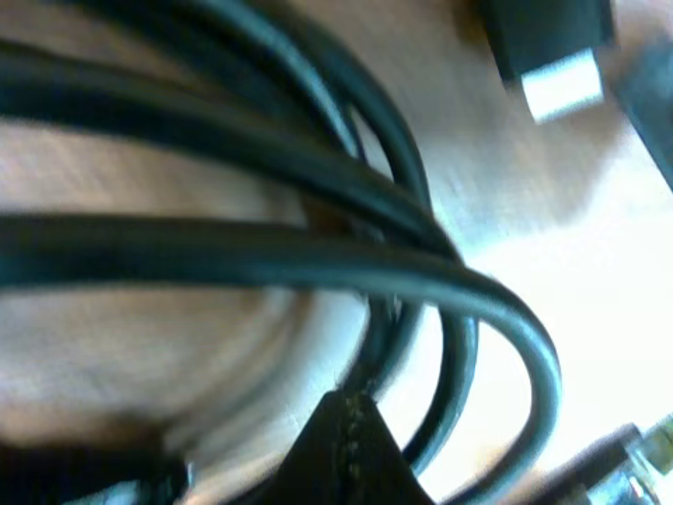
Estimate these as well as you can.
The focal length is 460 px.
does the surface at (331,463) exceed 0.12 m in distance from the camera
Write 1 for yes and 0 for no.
0
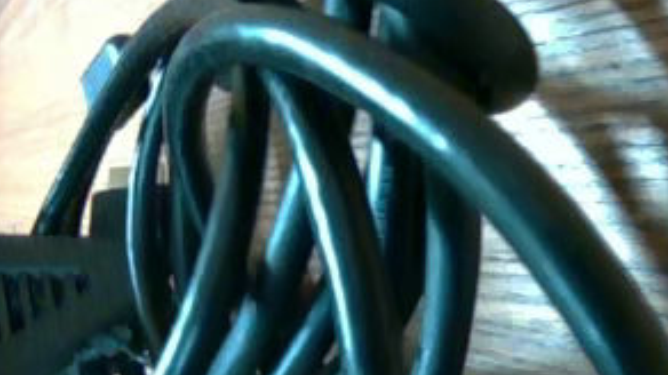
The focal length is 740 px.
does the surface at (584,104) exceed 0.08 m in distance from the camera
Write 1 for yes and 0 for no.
1
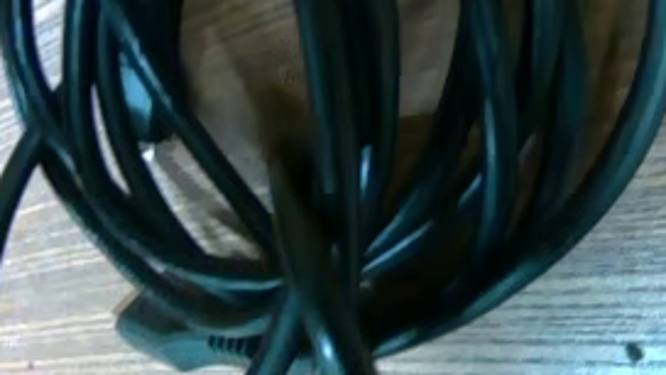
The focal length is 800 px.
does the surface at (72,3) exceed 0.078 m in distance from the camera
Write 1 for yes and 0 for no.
1
